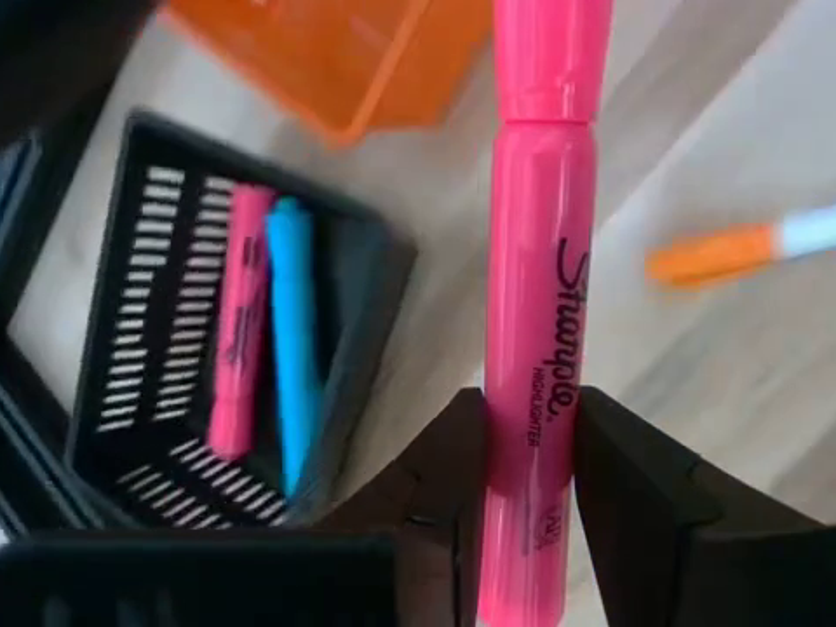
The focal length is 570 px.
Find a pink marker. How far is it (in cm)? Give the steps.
Location: (539, 296)
Edge pixels: (486, 311), (583, 314)
Size in the image = sqrt((583 - 486)**2 + (314 - 311)**2) = 97 px
Physical size ~ 1.6 cm
Distance from the camera = focal length * physical size / size in the image = 570 * 1.6 / 97 = 9.4 cm
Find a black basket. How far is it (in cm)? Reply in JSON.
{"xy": [131, 350], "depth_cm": 23.8}
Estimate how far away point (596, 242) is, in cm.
19.4
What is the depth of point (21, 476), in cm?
32.2
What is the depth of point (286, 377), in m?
0.226
